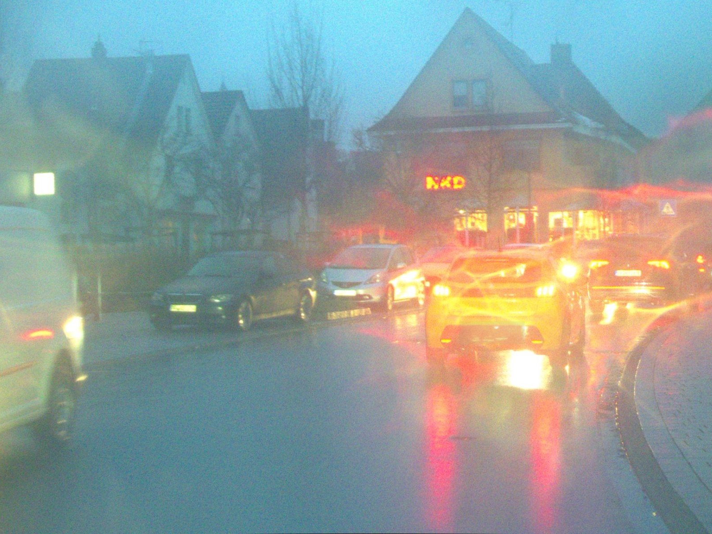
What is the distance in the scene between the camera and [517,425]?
17.5 metres

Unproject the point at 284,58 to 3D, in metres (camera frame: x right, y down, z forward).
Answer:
(-1.53, -4.41, 32.42)

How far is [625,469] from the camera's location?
33.4 feet

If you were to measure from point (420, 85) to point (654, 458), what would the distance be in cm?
6676

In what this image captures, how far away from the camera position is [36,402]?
1065 centimetres

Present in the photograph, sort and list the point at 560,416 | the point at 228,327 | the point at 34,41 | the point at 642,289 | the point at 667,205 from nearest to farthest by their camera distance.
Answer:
the point at 560,416 → the point at 34,41 → the point at 228,327 → the point at 642,289 → the point at 667,205

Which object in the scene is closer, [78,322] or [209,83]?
[78,322]

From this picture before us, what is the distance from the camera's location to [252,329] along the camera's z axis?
26903 mm

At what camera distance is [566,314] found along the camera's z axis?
17539mm

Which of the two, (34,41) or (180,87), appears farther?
(180,87)

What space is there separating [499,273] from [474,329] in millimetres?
723

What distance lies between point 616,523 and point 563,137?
220 ft

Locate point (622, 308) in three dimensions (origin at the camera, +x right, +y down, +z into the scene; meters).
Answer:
(5.28, 0.81, 30.17)

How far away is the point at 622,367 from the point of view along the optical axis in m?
30.2

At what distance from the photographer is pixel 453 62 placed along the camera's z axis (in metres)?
76.0

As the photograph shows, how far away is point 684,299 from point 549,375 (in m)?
13.2

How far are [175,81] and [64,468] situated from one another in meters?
64.1

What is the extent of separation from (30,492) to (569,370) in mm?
8994

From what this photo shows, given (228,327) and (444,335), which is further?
(228,327)

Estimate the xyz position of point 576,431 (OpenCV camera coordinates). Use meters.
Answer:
(2.51, 1.85, 17.27)

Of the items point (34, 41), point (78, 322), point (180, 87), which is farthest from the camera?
point (180, 87)

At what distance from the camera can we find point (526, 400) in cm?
1753

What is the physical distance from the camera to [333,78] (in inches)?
1278
